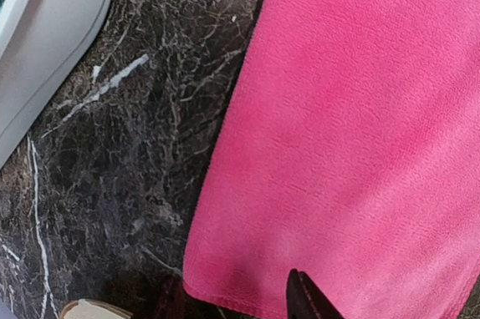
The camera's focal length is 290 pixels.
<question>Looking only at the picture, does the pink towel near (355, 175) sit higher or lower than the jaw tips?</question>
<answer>higher</answer>
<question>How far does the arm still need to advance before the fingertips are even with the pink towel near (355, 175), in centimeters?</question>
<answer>3.3 centimeters</answer>
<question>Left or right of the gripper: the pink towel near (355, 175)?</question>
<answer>right</answer>
